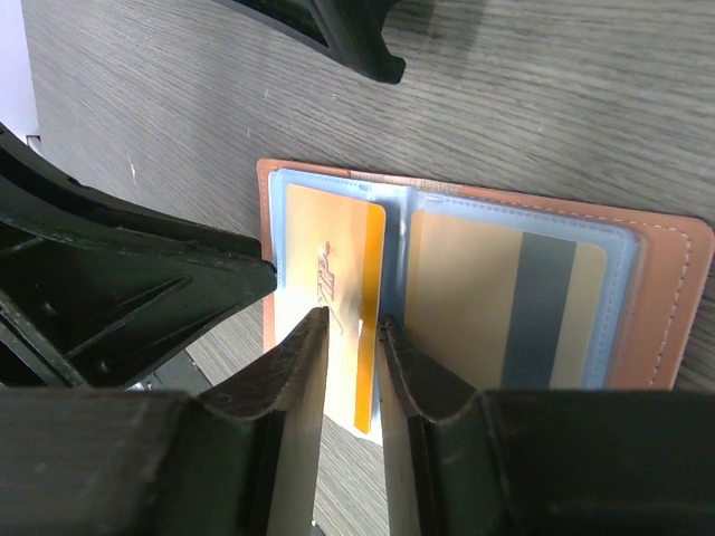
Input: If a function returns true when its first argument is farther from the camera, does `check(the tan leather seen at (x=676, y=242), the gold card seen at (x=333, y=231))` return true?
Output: no
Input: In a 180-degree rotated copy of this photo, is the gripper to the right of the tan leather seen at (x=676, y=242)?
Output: yes
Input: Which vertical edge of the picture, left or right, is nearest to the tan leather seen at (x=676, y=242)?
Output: right
